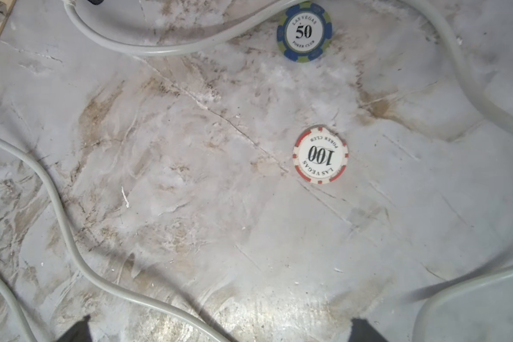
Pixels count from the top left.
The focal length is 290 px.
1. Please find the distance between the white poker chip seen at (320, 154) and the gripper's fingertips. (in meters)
0.157 metres
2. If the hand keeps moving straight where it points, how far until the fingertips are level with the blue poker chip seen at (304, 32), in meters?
0.173 metres
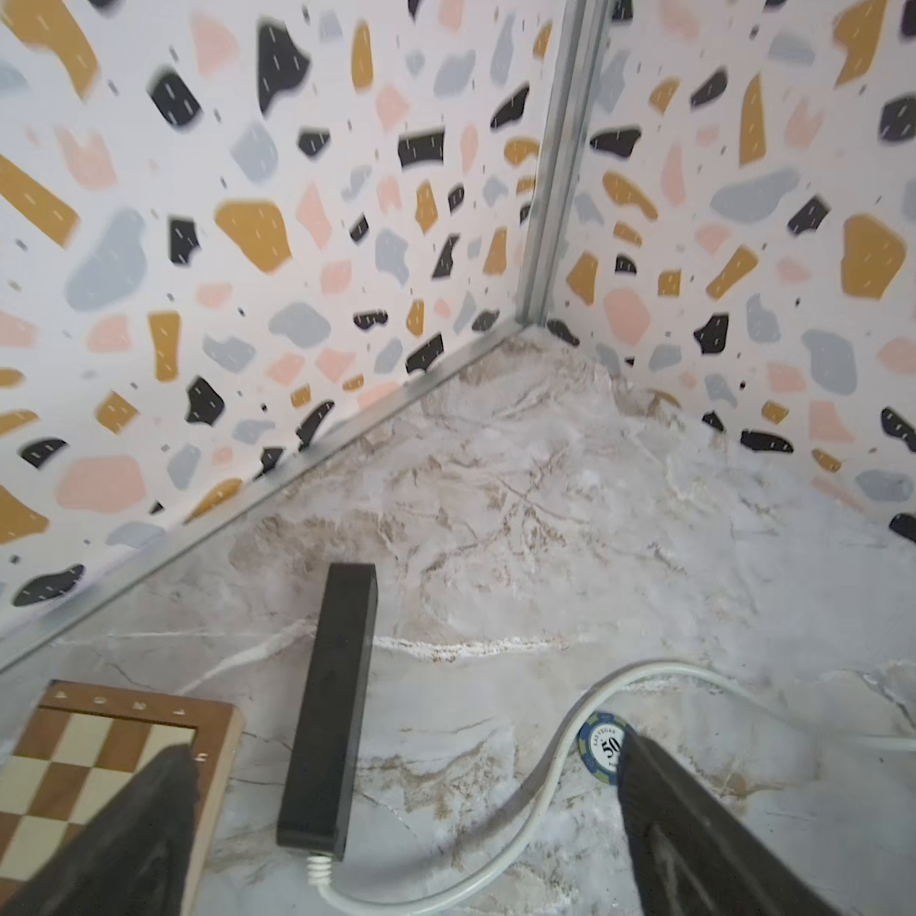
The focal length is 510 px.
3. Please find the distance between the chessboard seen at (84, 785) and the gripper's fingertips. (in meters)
0.289 metres
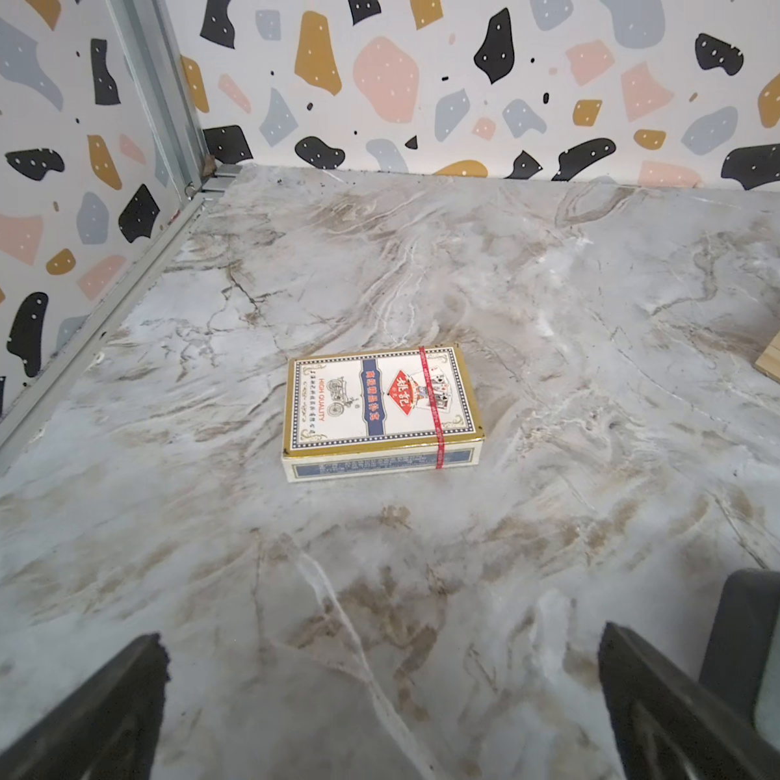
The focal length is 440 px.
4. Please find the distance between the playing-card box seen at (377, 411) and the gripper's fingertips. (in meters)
0.119 metres
